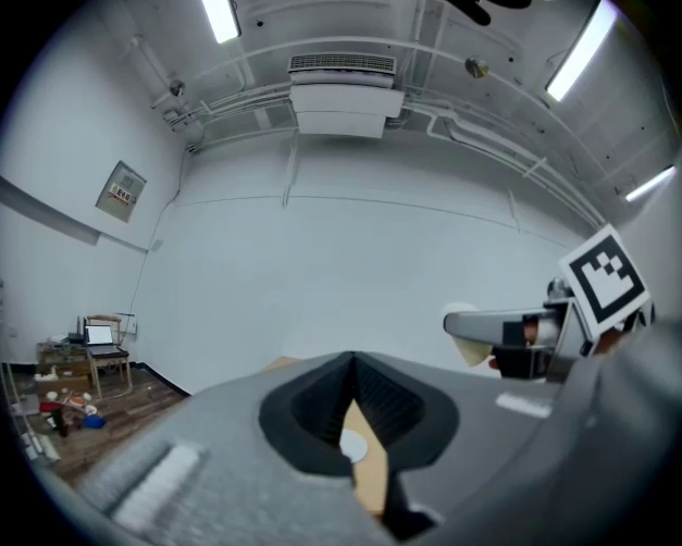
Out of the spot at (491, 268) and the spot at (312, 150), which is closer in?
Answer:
spot at (491, 268)
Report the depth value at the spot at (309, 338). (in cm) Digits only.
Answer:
112
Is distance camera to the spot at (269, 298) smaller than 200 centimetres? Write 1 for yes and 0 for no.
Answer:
1
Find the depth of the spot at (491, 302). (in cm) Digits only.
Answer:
117
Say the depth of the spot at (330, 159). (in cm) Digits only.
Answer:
146
